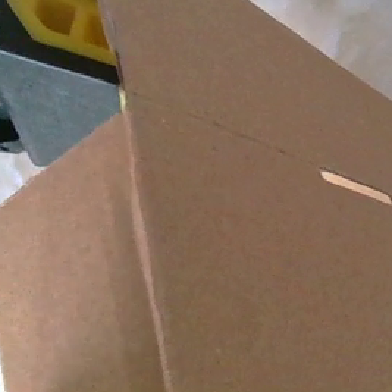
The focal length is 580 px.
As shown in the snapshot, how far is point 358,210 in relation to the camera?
140mm

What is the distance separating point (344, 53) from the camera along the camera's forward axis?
0.799ft

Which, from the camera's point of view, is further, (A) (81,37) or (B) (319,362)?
(A) (81,37)

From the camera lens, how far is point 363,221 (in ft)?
0.46

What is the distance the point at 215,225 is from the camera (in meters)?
0.10

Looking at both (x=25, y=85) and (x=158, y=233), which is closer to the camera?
(x=158, y=233)

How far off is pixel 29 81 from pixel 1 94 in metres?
0.02

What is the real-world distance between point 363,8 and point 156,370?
205mm

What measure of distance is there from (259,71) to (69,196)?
0.06m

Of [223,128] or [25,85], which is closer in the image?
[223,128]

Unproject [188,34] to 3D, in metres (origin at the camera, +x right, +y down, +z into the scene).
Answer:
(-0.001, -0.033, 0.121)

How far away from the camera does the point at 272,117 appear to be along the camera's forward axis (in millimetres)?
129

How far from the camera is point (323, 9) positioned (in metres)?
0.26

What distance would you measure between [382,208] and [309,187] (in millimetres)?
36

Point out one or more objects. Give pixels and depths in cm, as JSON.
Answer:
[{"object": "panel", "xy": [272, 341], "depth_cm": 9.5}]

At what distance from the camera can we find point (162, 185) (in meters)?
0.09

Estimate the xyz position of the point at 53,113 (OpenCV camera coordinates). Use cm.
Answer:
(-3.8, -2.2, 16.3)

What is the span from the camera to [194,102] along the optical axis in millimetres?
111
